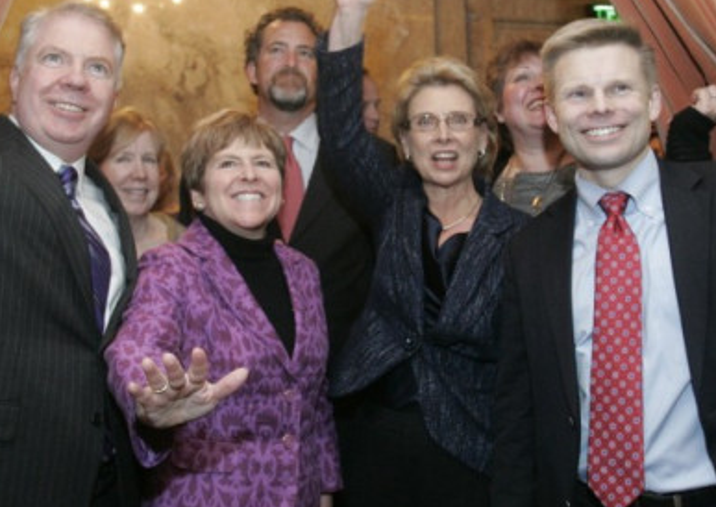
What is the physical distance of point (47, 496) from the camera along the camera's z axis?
1.84 metres

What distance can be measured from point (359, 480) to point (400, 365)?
0.31 metres

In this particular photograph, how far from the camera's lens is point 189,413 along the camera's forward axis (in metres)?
1.82

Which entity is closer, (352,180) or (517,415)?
(517,415)

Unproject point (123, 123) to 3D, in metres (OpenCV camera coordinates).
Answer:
(-0.81, -0.45, 3.35)

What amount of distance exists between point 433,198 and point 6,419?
1.23 meters

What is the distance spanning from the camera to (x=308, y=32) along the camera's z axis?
3.74m

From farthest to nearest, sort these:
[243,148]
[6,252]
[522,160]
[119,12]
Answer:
[119,12], [522,160], [243,148], [6,252]

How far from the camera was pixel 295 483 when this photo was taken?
7.56ft

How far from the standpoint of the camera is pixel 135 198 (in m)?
3.29

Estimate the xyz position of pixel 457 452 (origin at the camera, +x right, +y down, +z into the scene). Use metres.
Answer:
(0.23, 0.46, 2.32)

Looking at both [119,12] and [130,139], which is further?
[119,12]

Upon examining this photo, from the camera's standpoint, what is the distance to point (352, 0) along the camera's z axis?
2.47 meters

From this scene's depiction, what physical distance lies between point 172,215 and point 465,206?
1511 mm

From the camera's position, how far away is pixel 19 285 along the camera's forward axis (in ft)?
6.02

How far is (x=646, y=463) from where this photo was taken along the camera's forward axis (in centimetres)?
185

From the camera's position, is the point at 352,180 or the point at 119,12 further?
the point at 119,12

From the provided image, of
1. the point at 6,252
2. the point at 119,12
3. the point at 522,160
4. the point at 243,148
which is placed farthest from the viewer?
the point at 119,12

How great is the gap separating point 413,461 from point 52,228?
3.38 ft

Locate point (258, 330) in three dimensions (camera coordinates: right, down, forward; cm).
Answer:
(-23, 18, 230)

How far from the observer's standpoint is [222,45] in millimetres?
5950

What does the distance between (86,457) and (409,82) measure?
4.25 feet

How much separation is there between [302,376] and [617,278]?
33.1 inches
